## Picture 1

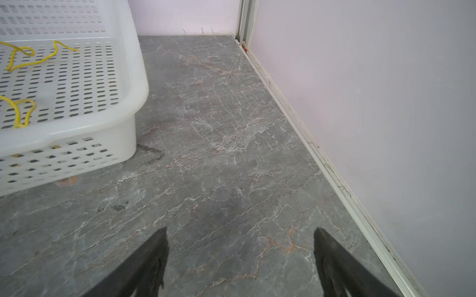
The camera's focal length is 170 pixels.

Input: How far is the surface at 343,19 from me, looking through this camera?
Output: 233 mm
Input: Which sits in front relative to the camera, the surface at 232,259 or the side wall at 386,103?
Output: the surface at 232,259
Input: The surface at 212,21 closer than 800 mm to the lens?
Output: yes
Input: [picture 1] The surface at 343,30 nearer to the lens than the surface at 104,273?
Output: no
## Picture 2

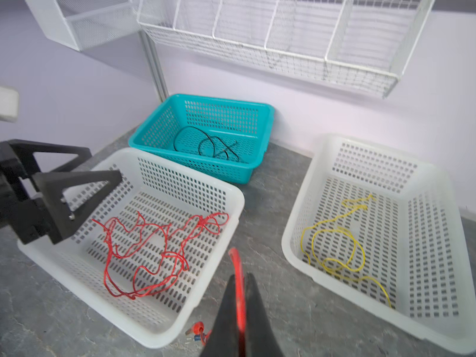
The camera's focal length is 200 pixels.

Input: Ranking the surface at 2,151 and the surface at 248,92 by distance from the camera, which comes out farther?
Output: the surface at 248,92
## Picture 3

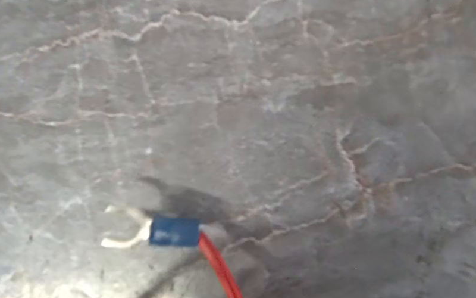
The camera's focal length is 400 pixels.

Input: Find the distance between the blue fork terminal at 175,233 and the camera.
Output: 103 mm
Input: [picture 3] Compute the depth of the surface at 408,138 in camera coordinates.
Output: 97 mm
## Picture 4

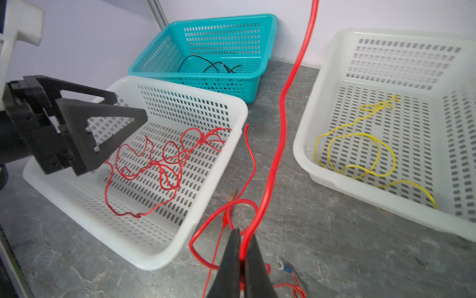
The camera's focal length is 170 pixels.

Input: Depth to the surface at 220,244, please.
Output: 277 mm
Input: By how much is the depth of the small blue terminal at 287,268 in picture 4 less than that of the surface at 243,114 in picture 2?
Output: 387 mm
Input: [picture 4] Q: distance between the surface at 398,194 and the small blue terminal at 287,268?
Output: 212 mm
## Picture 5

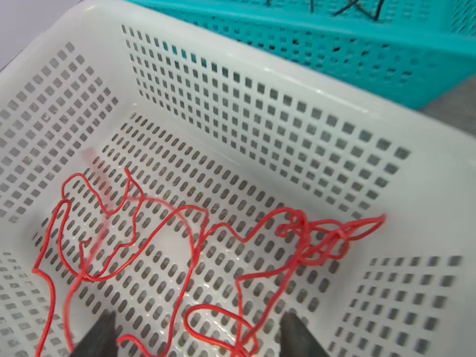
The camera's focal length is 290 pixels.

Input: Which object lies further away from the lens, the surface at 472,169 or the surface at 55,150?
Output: the surface at 55,150
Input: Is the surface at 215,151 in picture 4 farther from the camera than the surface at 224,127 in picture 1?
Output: yes
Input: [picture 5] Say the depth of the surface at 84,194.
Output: 284 mm
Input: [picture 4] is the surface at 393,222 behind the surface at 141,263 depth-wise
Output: yes
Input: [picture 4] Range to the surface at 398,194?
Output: 269 mm
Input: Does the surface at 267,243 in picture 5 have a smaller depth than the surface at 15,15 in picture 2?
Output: yes
